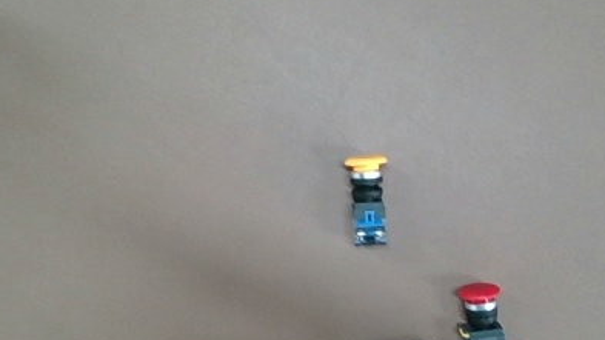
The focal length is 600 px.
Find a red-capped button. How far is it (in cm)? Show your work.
Position in the image: (477, 294)
Edges: (457, 293), (499, 293)
Apparent size = 499 − 457 = 42 px
True size ≈ 3.8 cm
Distance = focal length × true size / apparent size = 600 × 3.8 / 42 = 54.3 cm
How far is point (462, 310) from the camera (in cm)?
57.3
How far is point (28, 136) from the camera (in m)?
0.576
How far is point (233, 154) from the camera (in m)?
0.570
